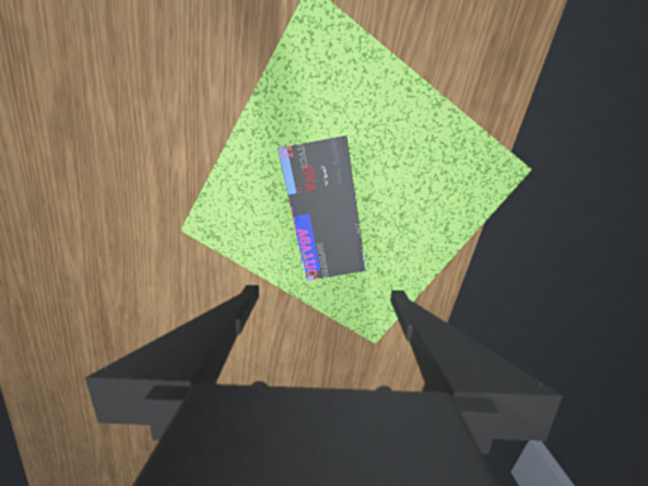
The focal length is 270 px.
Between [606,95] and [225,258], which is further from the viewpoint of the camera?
[606,95]

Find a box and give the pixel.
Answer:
[324, 206]

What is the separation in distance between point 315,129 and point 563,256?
166.4cm

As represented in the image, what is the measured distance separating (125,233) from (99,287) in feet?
0.36

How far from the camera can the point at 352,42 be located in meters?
0.33

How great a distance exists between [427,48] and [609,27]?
1428mm

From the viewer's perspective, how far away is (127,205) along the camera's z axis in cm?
39.3

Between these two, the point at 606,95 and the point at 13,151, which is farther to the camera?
the point at 606,95

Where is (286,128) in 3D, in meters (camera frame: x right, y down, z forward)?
(-0.049, -0.150, 0.357)

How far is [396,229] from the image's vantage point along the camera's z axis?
15.82 inches

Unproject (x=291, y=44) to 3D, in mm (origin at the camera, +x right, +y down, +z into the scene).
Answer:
(-39, -237, 327)

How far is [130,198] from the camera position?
0.39 m

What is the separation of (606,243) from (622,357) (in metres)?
0.80

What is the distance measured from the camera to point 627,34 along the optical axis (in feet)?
3.63

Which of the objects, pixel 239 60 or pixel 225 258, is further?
pixel 225 258

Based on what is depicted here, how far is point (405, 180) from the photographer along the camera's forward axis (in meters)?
0.38

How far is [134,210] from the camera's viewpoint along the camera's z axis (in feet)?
1.30

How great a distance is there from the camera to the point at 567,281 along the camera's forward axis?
4.824 ft
